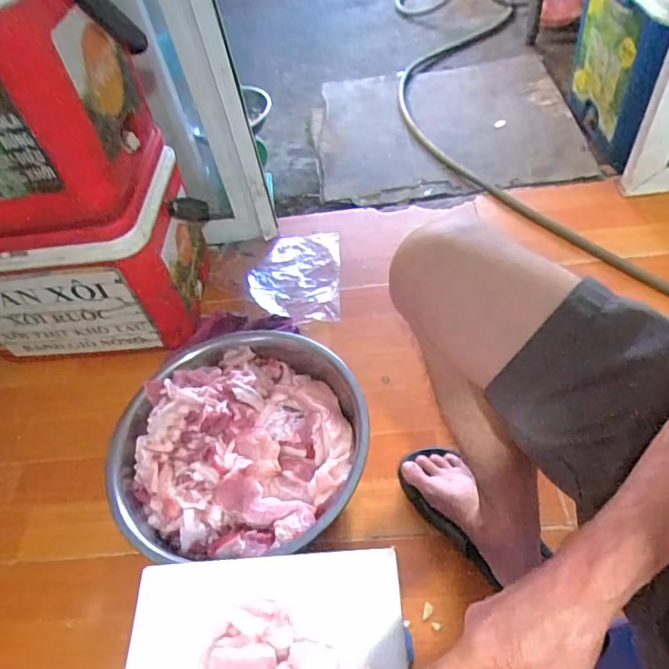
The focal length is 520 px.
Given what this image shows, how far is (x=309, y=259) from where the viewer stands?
1103 mm

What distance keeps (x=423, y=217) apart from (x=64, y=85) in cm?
73.6

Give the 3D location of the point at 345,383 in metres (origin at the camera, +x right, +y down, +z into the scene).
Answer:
(0.017, 0.072, 0.773)

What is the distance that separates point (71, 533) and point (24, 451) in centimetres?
20.4

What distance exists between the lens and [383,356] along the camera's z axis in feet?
3.07

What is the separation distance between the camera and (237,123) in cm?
93.7

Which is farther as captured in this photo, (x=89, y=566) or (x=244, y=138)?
(x=244, y=138)

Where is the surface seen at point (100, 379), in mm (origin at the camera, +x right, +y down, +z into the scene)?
(-449, 86, 1003)

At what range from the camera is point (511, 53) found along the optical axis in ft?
4.94

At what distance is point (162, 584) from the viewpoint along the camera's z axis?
0.50m

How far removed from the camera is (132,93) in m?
0.72

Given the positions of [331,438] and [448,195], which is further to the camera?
[448,195]

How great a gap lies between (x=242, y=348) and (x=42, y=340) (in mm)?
385

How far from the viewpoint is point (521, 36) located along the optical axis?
1.53 metres

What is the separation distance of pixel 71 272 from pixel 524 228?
838 millimetres

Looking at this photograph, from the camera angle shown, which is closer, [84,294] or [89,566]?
[89,566]

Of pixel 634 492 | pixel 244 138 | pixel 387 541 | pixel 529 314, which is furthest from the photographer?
pixel 244 138

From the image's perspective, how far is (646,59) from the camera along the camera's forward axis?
3.137 feet

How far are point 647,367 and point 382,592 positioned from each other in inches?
11.51

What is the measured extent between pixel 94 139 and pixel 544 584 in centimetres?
67.4

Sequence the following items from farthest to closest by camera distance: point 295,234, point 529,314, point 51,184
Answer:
point 295,234
point 51,184
point 529,314

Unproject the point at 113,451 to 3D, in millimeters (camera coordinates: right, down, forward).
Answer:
(-324, 171, 765)

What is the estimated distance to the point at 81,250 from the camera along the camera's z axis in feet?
2.57
